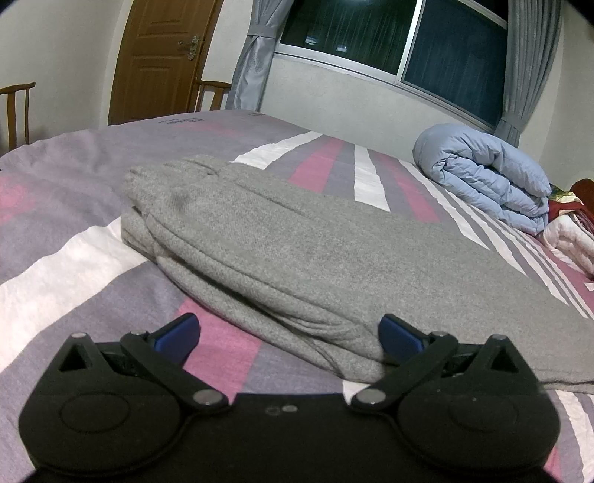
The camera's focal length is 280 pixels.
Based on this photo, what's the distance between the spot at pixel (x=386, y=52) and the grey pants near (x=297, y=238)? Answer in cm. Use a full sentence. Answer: The segment joining the spot at pixel (x=386, y=52) and the grey pants near (x=297, y=238) has a length of 169.3 cm.
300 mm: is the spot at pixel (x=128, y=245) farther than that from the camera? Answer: no
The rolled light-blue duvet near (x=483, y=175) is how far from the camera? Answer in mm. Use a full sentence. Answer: The rolled light-blue duvet near (x=483, y=175) sits 690 mm from the camera.
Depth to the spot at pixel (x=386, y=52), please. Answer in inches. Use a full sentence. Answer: The estimated depth of the spot at pixel (x=386, y=52) from the camera is 49.2 in.
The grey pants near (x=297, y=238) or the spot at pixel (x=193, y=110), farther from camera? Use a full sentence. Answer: As for the grey pants near (x=297, y=238) and the spot at pixel (x=193, y=110), the farther away is the spot at pixel (x=193, y=110).
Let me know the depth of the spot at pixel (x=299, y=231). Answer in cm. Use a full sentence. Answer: Seen from the camera, the spot at pixel (x=299, y=231) lies at a depth of 19.4 cm.
